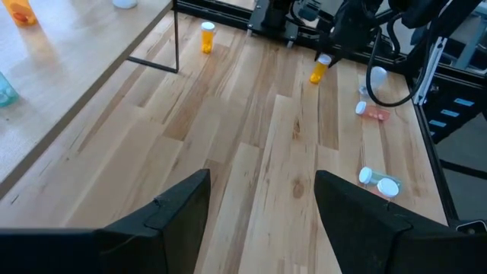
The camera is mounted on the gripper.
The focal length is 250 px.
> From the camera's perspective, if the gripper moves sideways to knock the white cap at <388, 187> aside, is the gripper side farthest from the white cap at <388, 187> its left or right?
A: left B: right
A
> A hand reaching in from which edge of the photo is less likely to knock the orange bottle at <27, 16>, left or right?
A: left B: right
B
